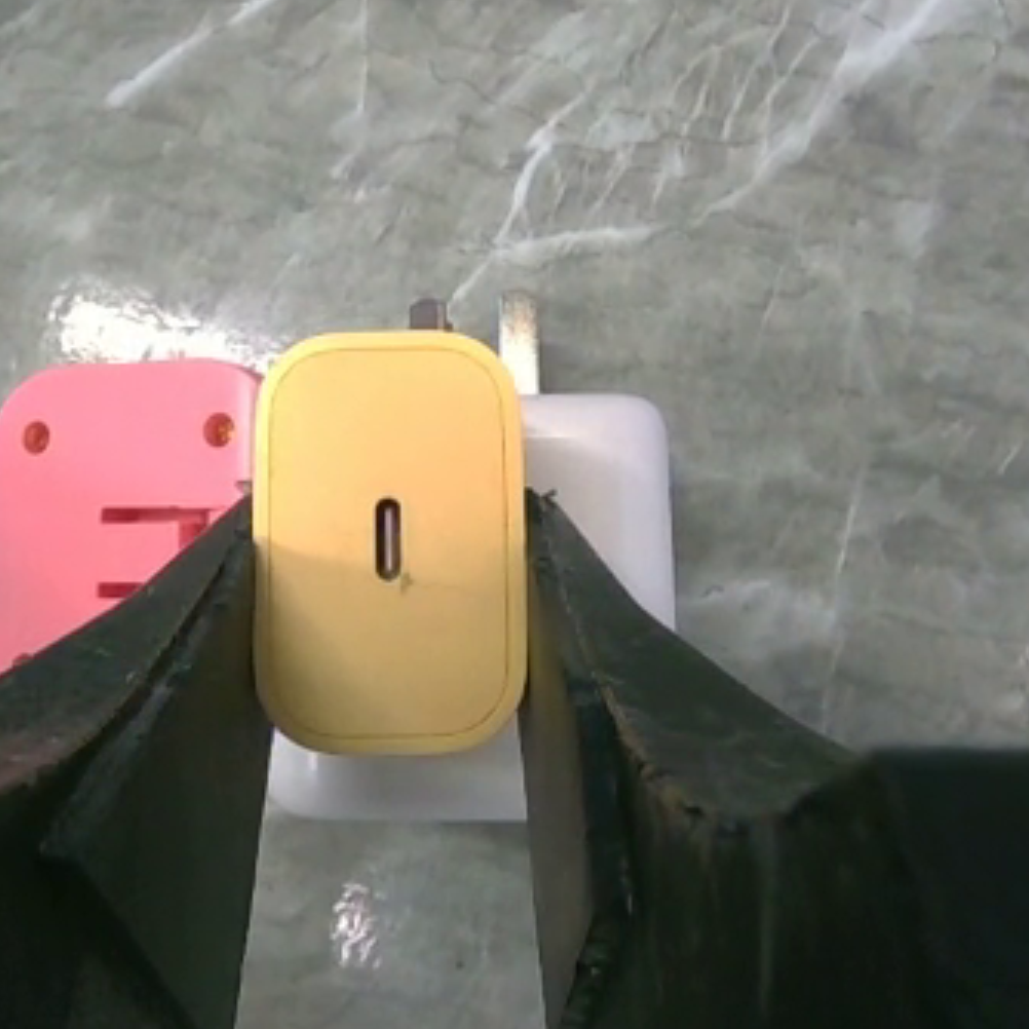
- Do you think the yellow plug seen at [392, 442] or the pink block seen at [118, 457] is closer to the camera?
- the yellow plug
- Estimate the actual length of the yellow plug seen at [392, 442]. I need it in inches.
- 1.7 inches
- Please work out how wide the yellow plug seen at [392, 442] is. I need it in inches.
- 1.1 inches
